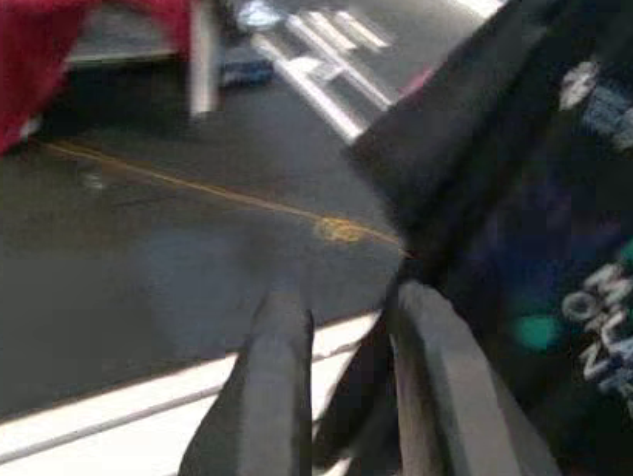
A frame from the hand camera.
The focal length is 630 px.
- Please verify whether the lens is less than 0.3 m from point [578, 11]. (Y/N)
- N
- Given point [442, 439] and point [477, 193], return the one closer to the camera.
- point [442, 439]
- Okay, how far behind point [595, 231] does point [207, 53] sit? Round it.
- about 1.12 m
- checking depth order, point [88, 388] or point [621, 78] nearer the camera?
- point [621, 78]
